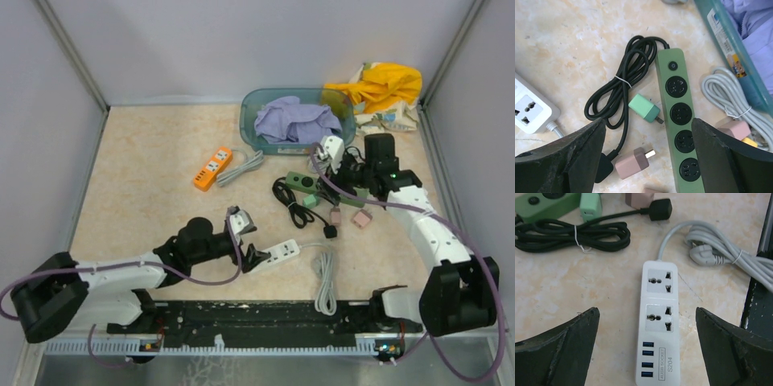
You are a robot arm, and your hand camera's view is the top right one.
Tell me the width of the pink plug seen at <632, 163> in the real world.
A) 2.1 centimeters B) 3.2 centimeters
B

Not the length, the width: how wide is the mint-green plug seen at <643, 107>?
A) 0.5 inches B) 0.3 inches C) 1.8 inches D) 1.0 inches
D

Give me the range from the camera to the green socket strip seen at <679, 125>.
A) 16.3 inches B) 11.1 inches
B

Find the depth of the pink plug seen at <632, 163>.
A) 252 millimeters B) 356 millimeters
A

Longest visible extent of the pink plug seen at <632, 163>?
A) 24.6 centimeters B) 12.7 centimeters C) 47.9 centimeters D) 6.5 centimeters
D

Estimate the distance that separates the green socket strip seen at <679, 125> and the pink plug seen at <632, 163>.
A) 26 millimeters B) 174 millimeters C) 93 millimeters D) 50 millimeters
C

